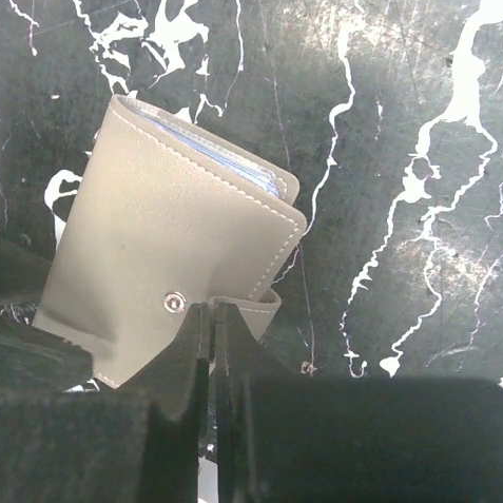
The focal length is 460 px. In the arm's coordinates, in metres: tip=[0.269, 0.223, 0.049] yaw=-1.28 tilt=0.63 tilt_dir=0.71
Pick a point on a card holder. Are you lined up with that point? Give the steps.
Card holder: pixel (181, 236)
Going straight down, the gripper lands at: (240, 276)
Error right in the image ≈ -0.014 m
Error up in the image ≈ 0.022 m
Image right, in the arm's axes = (cos(yaw), sin(yaw)) = (cos(-1.28), sin(-1.28)) = (0.287, -0.958)
Image up, in the arm's axes = (-sin(yaw), cos(yaw)) = (0.958, 0.287)
Move = error right · image right + error up · image up = -0.014 · (0.287, -0.958) + 0.022 · (0.958, 0.287) = (0.017, 0.020) m
New position = tip + move = (0.269, 0.223) + (0.017, 0.020) = (0.286, 0.243) m
Length of the move = √(0.017² + 0.020²) = 0.026 m
Lined up (within 0.02 m)? 0.026 ≥ 0.02, so no
